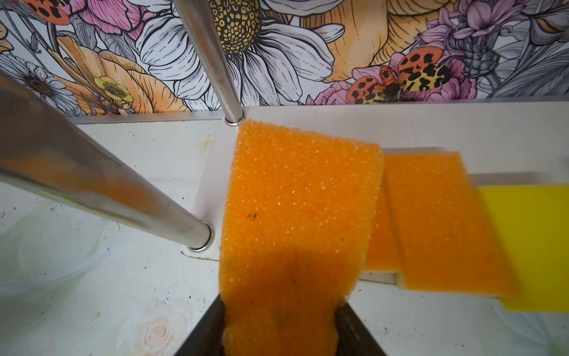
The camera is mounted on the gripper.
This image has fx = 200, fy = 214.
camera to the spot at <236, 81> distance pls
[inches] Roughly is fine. 14 in
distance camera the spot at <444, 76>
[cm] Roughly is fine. 32 cm
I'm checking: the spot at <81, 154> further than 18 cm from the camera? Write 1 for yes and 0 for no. 0
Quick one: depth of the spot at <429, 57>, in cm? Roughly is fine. 30 cm
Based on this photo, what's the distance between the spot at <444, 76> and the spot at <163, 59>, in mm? 461 mm
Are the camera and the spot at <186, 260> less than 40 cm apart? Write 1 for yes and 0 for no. 1
